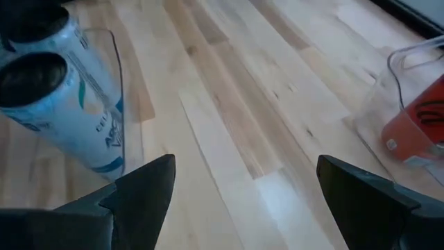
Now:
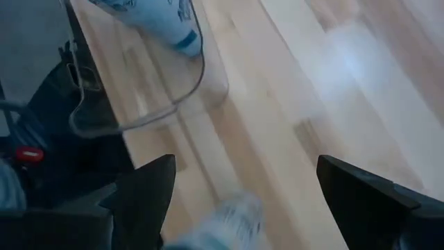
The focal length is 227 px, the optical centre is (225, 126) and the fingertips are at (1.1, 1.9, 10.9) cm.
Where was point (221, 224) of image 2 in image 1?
out of view
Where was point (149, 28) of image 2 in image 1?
[68, 149]
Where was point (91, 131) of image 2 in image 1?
out of view
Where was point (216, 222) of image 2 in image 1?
out of view
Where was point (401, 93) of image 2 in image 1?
out of view
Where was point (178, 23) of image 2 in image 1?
[104, 149]
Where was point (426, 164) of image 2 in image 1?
out of view
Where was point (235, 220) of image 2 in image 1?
out of view
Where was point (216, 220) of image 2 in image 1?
out of view
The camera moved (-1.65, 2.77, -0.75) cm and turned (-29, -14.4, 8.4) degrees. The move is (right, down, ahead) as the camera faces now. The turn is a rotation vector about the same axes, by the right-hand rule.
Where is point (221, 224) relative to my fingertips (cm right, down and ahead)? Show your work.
In image 1: out of view, so can't triangulate
Depth by eye ≈ 17.9 cm
Right of the camera = (x - centre x) · depth / focal length = (221 - 225) · 17.9 / 227 = -0.3 cm
Down from the camera = (y - centre y) · depth / focal length = (224 - 126) · 17.9 / 227 = 7.7 cm
Offset = (right, down, depth) - fingertips = (-0.3, 7.7, 17.9) - (1.1, 1.9, 10.9) = (-1.4, 5.8, 7.0) cm
Would the fingertips close on that exact spot? no
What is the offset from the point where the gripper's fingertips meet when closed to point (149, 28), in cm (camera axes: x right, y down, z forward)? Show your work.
In image 1: (68, 149)
Lens distortion: small
Without the rotation = (68, 149) rotated by (29, 14.4, -8.4) degrees = (132, 51)
Disparity in y = 51 - 28 = 23 px
Pixels from centre = 51 - 126 = -75 px
Depth = (focal length · move down - pixels from centre · move ahead) / disparity = (227 · 2.77 - (-75) · (-0.75)) / 23 = (628.79 - 56.25) / 23 = 572.54 / 23 = 24.9 cm
Right of the camera = (x - centre x) · depth / focal length = (149 - 225) · 24.9 / 227 = -8.3 cm
Down from the camera = (y - centre y) · depth / focal length = (28 - 126) · 24.9 / 227 = -10.7 cm
Offset = (right, down, depth) - fingertips = (-8.3, -10.7, 24.9) - (1.1, 1.9, 10.9) = (-9.4, -12.6, 14.0) cm
Would the fingertips close on that exact spot? no
